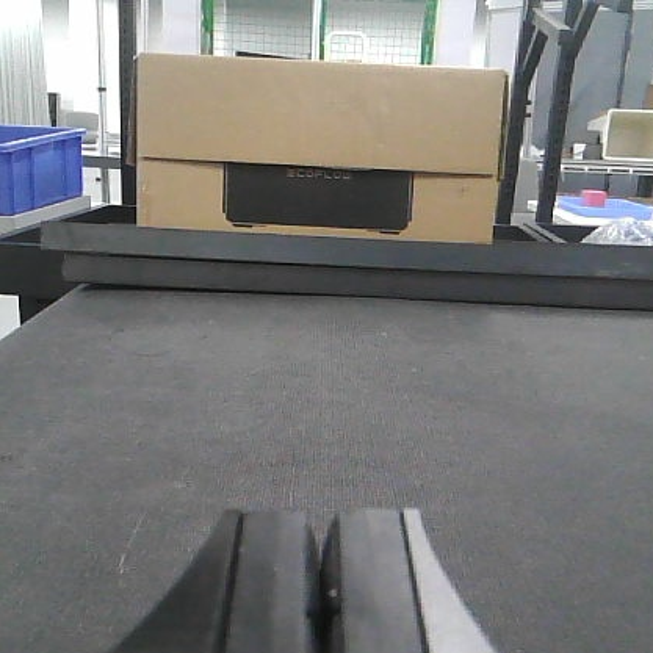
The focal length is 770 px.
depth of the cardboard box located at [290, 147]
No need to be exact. about 37 inches
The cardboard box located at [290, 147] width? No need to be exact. about 8 inches
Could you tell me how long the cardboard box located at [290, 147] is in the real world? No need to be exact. about 18 inches
